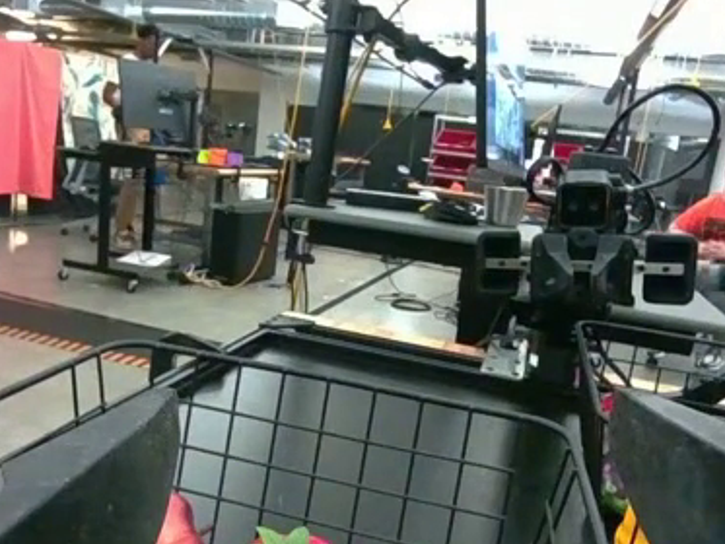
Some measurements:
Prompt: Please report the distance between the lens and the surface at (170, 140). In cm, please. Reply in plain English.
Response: Along the camera's viewing axis, the surface at (170, 140) is 424.2cm out.

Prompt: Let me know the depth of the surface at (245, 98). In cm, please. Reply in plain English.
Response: The distance from the camera to the surface at (245, 98) is 574.4cm.

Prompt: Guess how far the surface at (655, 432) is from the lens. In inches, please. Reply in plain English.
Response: In camera coordinates, the surface at (655, 432) has a depth of 3.7in.

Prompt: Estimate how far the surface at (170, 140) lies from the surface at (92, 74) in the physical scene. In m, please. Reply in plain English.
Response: Going straight from the surface at (92, 74) to the surface at (170, 140) covers 2.073m.

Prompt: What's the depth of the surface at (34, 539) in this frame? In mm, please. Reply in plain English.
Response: Along the camera's viewing axis, the surface at (34, 539) is 61mm out.

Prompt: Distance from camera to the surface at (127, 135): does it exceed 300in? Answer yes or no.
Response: no

